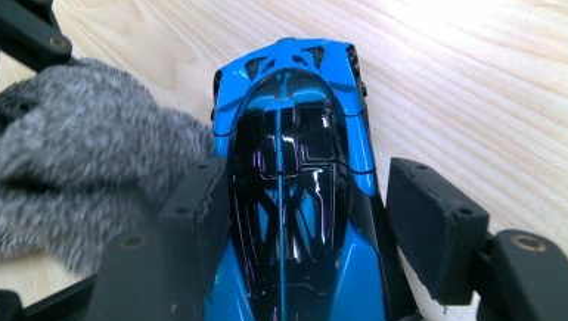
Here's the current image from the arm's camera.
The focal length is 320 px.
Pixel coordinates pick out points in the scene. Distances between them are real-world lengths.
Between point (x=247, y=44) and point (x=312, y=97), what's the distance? around 9.2 centimeters
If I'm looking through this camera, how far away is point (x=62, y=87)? around 10.4 centimeters
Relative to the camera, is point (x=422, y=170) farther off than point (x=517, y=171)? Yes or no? no
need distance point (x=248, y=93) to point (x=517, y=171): around 11.1 centimeters
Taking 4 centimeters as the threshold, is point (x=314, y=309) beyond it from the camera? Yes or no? yes
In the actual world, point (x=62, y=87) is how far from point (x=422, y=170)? around 11.4 centimeters
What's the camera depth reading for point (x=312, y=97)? around 12.3 centimeters
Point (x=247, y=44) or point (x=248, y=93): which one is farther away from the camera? point (x=247, y=44)
